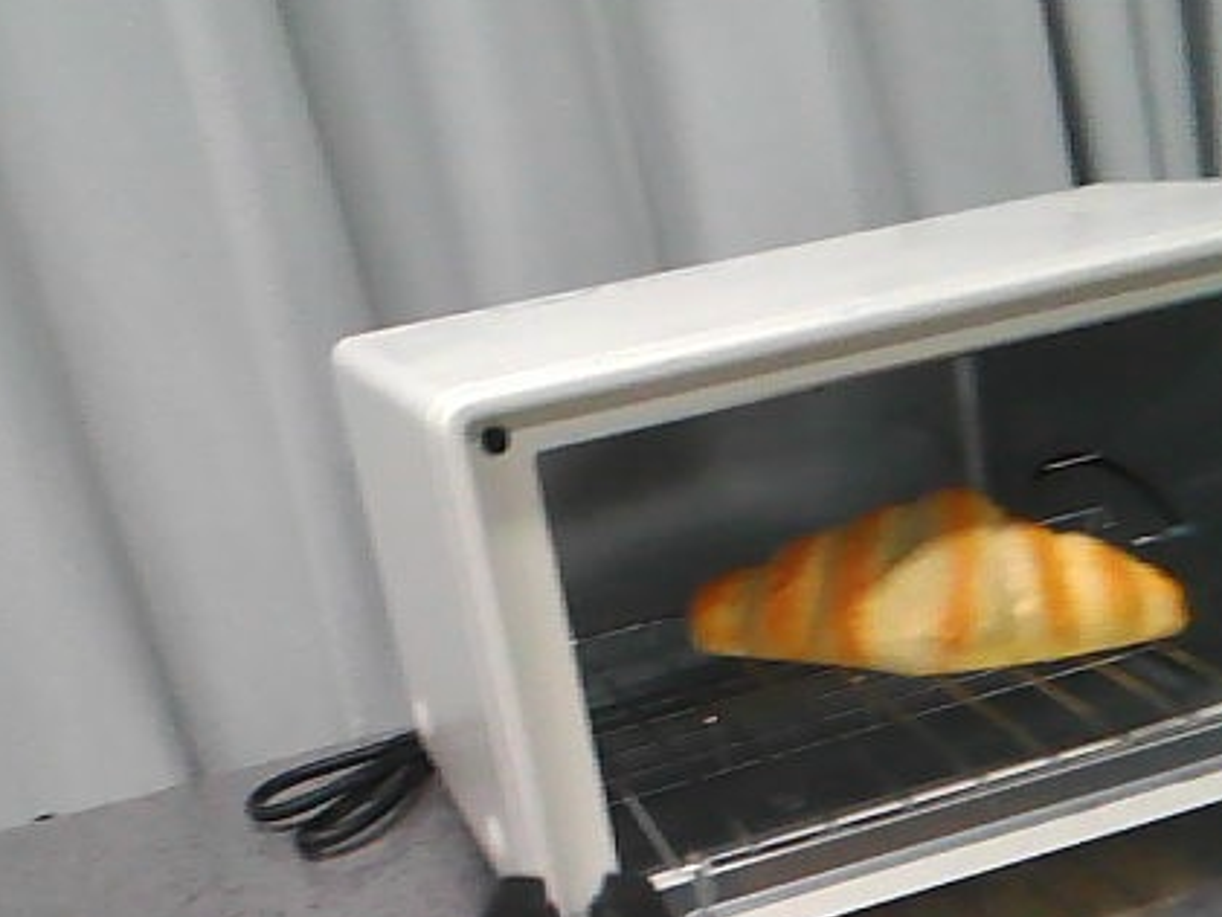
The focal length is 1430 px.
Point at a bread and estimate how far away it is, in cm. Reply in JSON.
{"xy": [938, 584], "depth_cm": 44.3}
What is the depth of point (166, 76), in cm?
61.0
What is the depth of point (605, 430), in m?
0.389
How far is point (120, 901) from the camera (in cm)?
58.1
